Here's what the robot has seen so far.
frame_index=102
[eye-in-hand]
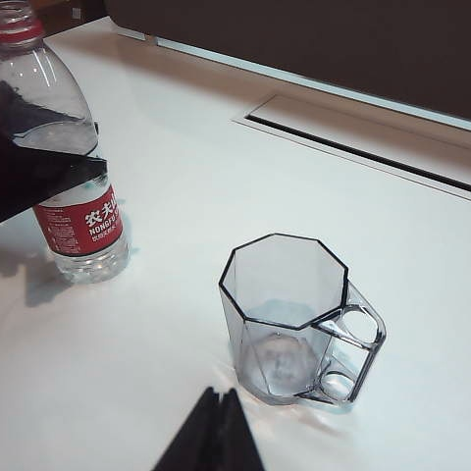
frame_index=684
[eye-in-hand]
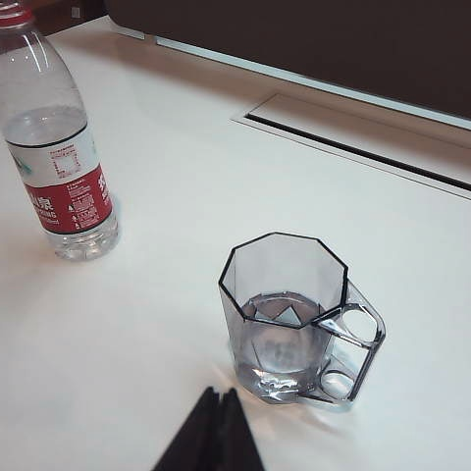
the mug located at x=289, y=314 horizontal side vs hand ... Right.
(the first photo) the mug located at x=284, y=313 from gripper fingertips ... 24 cm.
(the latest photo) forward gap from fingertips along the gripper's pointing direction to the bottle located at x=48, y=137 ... 26 cm.
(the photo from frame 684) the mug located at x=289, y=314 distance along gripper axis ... 18 cm.
